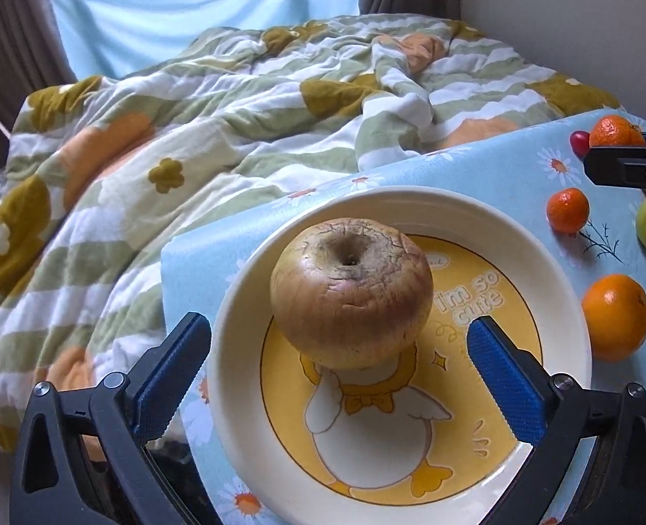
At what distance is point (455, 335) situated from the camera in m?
0.16

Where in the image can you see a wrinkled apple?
(349, 291)

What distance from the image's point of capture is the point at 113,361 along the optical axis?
34.6 cm

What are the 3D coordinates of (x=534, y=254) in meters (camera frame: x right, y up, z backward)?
(0.124, 0.001, -0.150)

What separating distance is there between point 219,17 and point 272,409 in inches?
54.31

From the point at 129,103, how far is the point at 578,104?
98.9 cm

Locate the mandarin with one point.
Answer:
(614, 130)

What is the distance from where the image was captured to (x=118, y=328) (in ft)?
1.22

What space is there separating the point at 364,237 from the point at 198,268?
131mm

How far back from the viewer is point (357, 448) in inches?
5.37

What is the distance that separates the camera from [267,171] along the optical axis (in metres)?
0.48

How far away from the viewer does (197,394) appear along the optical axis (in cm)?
16.2

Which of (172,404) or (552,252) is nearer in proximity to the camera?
(172,404)

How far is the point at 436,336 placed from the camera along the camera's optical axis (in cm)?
16.1

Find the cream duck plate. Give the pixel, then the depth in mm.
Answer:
(244, 401), 139 mm

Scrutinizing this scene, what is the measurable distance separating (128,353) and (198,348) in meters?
0.33

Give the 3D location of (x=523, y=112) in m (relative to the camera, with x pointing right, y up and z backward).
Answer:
(0.414, 0.301, -0.473)

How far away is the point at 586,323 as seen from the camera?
13.2cm

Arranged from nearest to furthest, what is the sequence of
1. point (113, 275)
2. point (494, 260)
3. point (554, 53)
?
1. point (494, 260)
2. point (113, 275)
3. point (554, 53)

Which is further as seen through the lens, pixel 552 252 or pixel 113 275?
pixel 113 275
